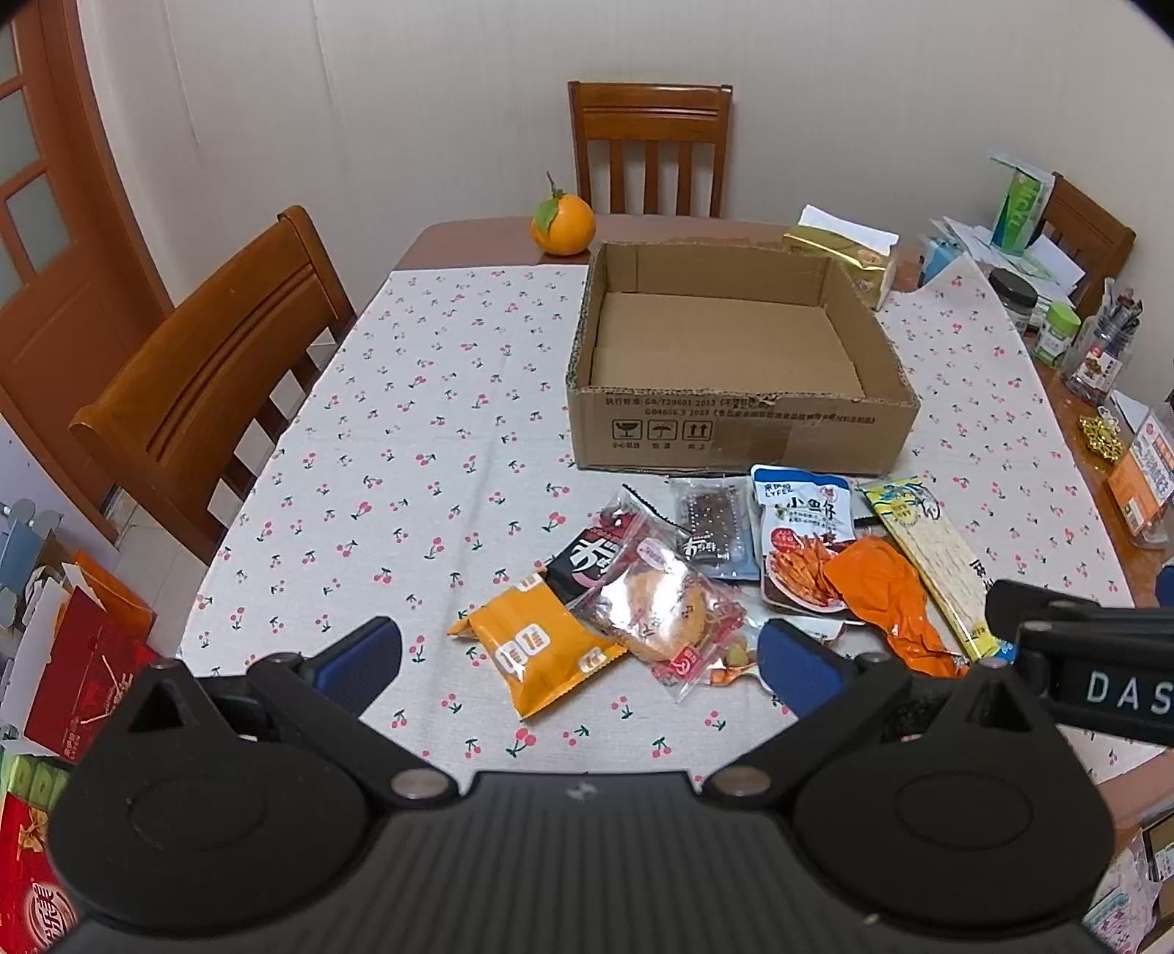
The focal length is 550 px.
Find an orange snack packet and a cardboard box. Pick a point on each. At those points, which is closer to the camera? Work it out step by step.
Orange snack packet: pixel (540, 647), depth ≈ 28.7 cm
Cardboard box: pixel (715, 356), depth ≈ 46.5 cm
Compare the depths: 28.7 < 46.5
Closer to the camera: orange snack packet
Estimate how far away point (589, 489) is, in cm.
39.2
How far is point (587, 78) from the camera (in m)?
1.017
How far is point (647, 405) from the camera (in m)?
0.347
